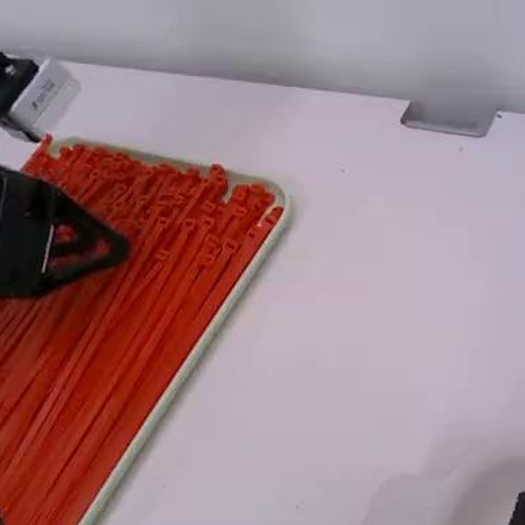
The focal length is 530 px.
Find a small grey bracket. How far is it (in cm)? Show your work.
Pixel: (446, 118)
Endpoints: (403, 116), (491, 122)
Size in pixels = sqrt((491 - 403)^2 + (122 - 116)^2) = 88 px
True size: about 6.4 cm
Distance = focal length * true size / size in pixels = 530 * 6.4 / 88 = 38.5 cm
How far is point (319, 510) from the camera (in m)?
0.269
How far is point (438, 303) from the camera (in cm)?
31.7
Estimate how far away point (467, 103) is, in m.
0.412
